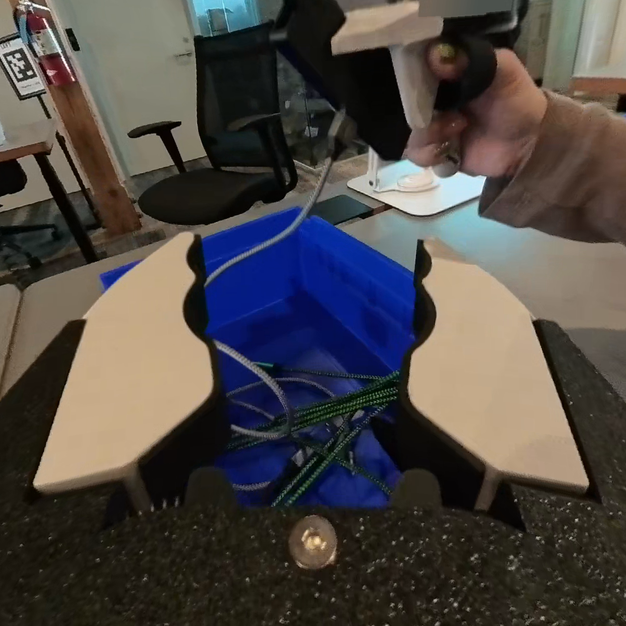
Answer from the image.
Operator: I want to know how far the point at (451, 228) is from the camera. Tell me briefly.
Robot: 0.551 m or so.
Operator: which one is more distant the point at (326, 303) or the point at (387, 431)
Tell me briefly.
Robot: the point at (326, 303)
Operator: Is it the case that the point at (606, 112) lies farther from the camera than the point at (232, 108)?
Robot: No.
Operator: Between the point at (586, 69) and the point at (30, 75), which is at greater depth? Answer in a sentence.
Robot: The point at (586, 69) is the farther one.
